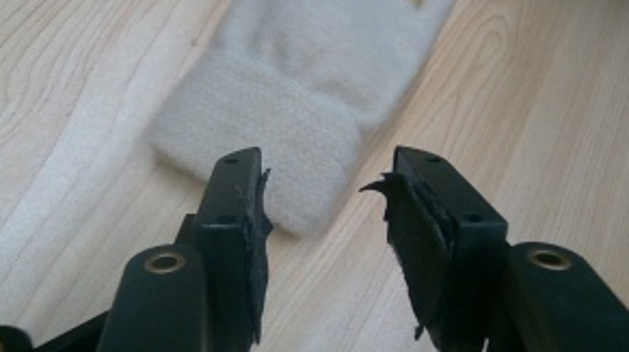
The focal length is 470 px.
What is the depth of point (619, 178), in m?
0.242
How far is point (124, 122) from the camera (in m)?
0.187
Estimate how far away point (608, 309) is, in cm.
6.3
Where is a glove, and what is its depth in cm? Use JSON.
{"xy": [295, 85], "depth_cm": 18.5}
